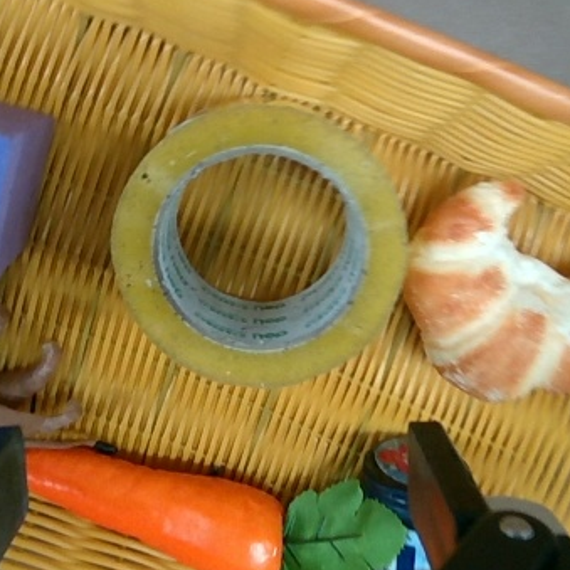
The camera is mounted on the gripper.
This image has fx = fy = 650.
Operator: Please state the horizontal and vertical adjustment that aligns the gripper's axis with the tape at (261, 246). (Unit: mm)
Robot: right by 12, then up by 21
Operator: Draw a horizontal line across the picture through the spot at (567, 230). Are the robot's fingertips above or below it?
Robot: below
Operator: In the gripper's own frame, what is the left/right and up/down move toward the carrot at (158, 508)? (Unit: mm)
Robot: left by 34, then down by 94
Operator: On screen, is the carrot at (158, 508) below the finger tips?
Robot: yes
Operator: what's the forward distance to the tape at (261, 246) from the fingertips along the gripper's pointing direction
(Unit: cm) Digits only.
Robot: 13.6
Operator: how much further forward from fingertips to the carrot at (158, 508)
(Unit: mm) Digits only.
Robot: 116
